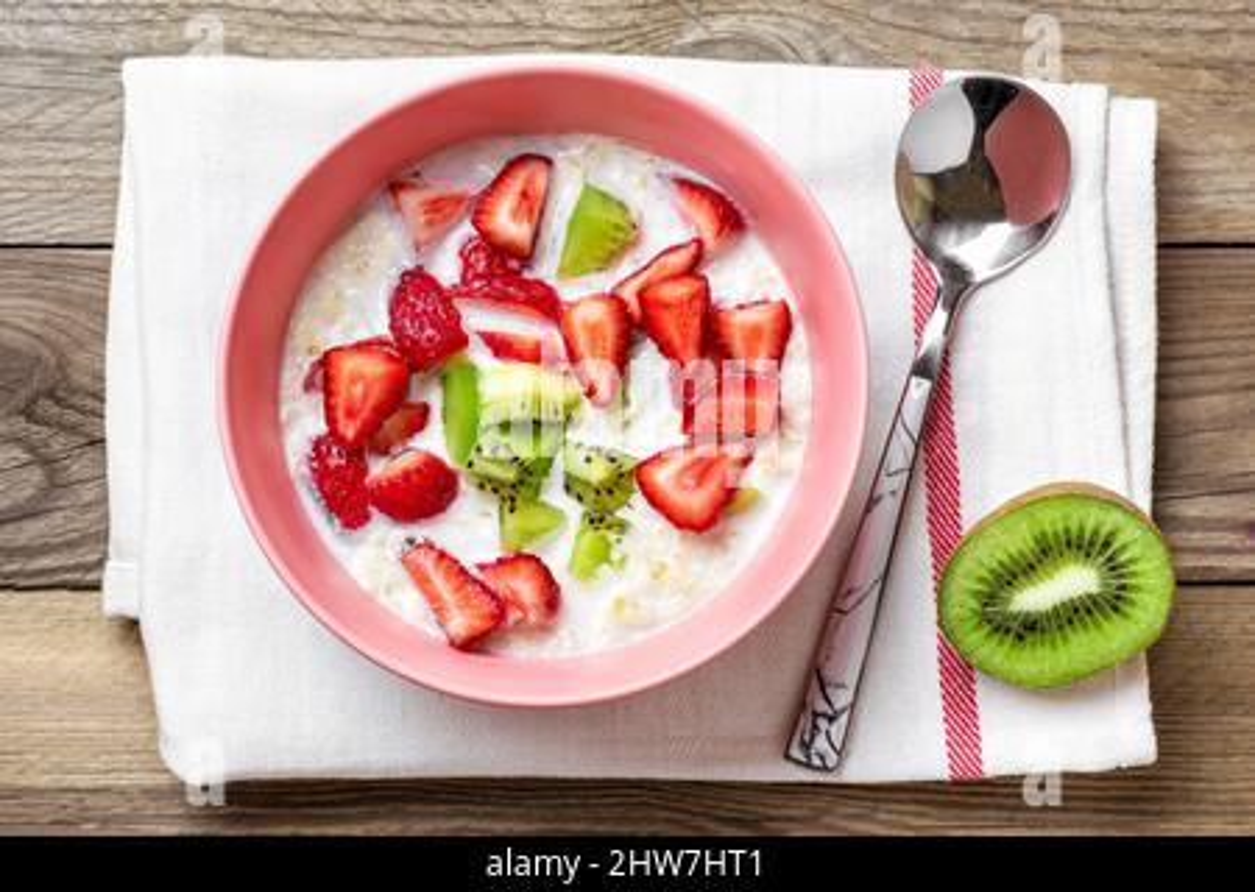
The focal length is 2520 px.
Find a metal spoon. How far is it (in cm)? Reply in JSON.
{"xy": [966, 241], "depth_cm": 64.7}
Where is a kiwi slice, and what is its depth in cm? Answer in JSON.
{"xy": [1058, 586], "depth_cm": 64.3}
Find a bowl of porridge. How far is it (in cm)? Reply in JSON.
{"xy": [545, 383], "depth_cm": 62.0}
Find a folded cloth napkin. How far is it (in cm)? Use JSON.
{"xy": [740, 701], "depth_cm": 64.3}
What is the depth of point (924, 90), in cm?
65.1
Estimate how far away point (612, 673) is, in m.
0.607
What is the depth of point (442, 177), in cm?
63.4
